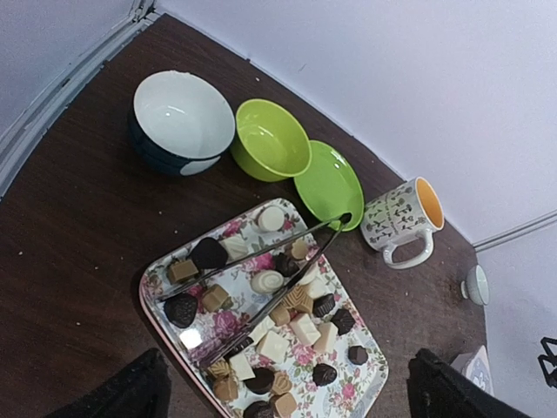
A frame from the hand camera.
> left/right + up/down from the gripper axis to the tray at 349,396
right 8 cm / down 26 cm
> Tell me the sideways distance I'd have to cover to line up with the mug at 405,215.
right 17 cm
